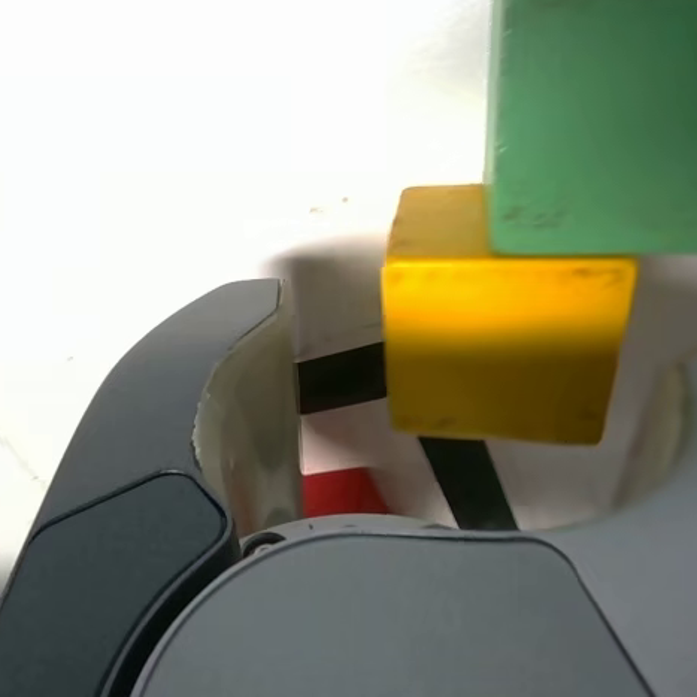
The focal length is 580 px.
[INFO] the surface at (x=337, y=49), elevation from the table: 0.0 centimetres
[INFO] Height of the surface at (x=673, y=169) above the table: 4.0 centimetres
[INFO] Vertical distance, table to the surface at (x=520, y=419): 4.2 centimetres
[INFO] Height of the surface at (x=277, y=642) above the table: 10.6 centimetres
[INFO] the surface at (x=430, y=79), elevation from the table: 0.0 centimetres
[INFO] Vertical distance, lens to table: 13.3 centimetres
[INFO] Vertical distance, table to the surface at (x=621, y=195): 4.0 centimetres
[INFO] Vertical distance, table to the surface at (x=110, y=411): 7.6 centimetres
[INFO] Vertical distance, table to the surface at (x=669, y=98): 4.0 centimetres
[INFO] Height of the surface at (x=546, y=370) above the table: 4.1 centimetres
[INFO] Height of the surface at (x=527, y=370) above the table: 4.1 centimetres
